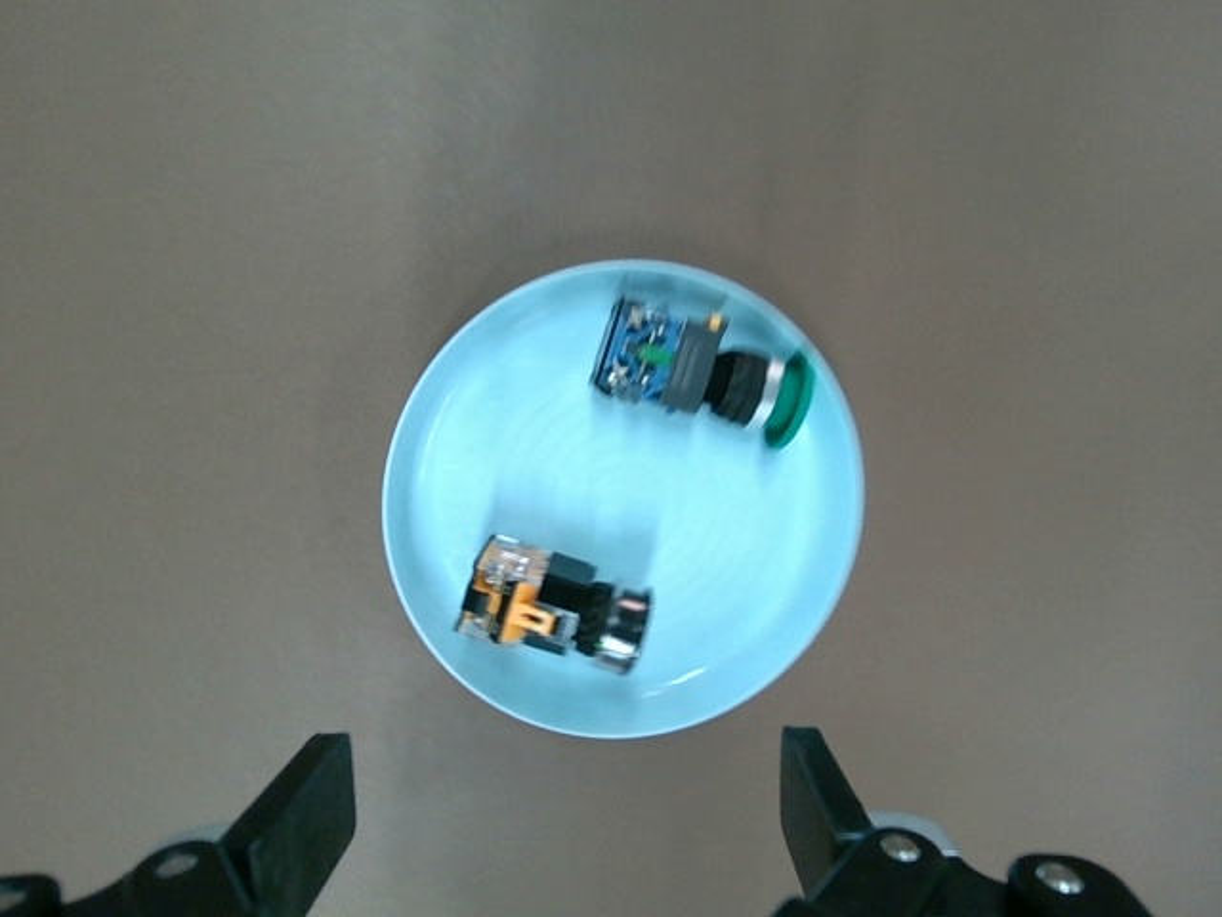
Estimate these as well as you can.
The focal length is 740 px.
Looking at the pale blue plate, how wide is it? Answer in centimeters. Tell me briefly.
Width-wise, the pale blue plate comes in at 18.4cm.
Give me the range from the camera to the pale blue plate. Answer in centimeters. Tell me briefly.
The pale blue plate lies at roughly 30.6cm from the camera.
